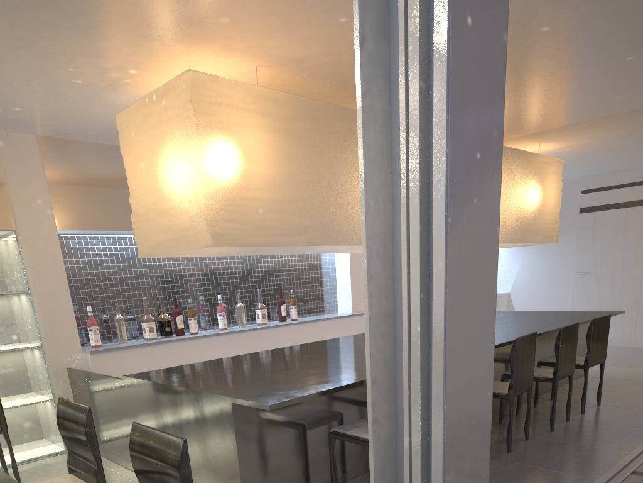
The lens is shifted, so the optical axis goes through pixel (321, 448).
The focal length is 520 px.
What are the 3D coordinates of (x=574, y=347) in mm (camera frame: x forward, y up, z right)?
(2100, 414, 1030)

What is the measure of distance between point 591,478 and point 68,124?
2170 millimetres

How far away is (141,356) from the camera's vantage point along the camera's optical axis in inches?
91.2

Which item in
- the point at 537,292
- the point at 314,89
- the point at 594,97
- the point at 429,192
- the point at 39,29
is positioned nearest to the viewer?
the point at 429,192

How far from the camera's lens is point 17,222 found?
1967 mm

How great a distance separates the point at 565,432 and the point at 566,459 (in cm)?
33

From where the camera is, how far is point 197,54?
1361mm

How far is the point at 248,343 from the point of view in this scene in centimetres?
270

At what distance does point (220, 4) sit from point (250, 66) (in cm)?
35

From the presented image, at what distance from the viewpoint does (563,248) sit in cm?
410

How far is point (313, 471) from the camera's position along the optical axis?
5.26ft

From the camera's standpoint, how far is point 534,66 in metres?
1.60

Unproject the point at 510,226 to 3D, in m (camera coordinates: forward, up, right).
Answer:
(2.51, 1.08, 0.92)

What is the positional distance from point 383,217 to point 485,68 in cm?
23

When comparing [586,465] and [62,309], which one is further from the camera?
[62,309]

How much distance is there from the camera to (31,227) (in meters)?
2.00

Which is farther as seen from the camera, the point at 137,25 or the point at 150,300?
the point at 150,300

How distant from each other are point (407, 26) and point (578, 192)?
3.97m

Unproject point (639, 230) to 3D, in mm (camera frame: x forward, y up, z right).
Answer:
(3708, 1570, 2283)

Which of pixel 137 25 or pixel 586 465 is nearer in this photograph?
pixel 137 25

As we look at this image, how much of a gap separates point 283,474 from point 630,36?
1551mm

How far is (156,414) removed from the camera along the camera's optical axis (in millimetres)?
1681

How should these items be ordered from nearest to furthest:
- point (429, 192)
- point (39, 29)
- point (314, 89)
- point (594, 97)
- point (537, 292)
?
point (429, 192) → point (39, 29) → point (314, 89) → point (594, 97) → point (537, 292)
